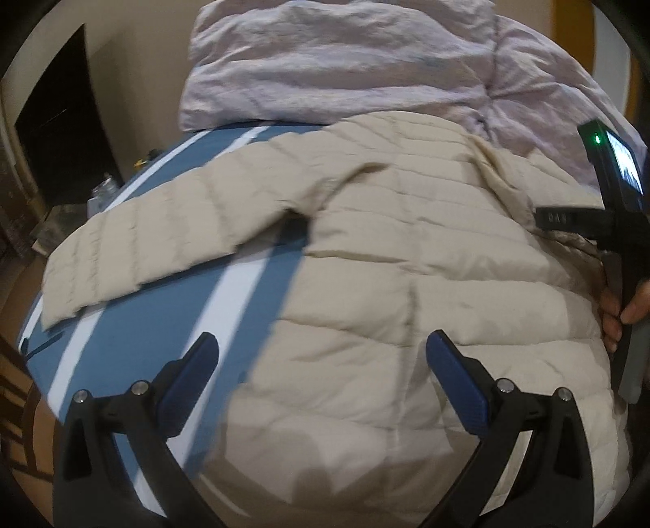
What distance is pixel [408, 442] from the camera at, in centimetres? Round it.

Roughly 9 centimetres.

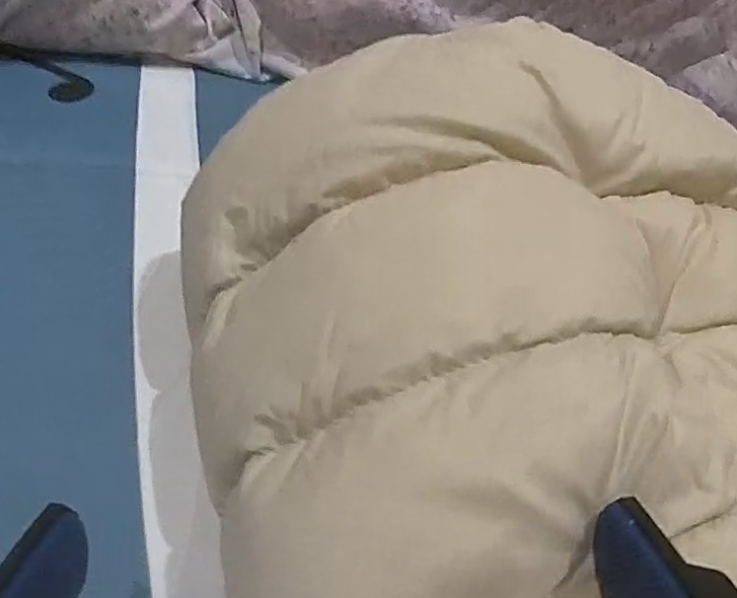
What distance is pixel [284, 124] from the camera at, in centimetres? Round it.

Roughly 15 centimetres.

